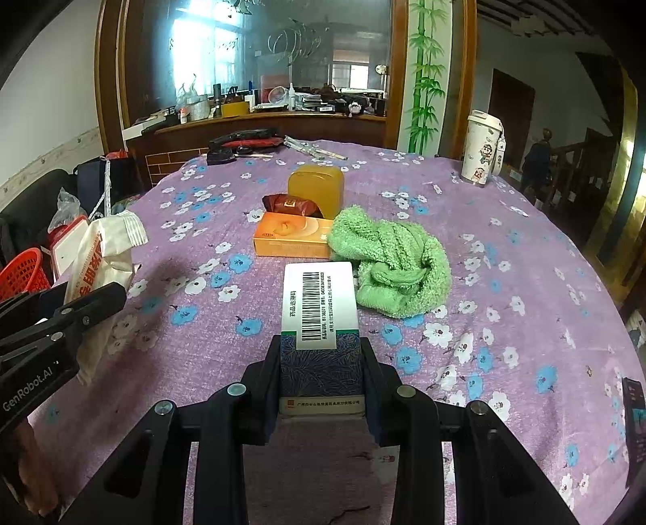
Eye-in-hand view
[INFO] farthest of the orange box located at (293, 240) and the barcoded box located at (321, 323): the orange box
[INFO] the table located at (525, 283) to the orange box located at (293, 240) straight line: 0.280m
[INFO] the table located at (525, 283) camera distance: 0.225m
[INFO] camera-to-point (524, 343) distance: 0.165m
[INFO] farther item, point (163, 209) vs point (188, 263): point (163, 209)
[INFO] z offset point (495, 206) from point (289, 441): 0.267m
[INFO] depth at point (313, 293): 0.118m
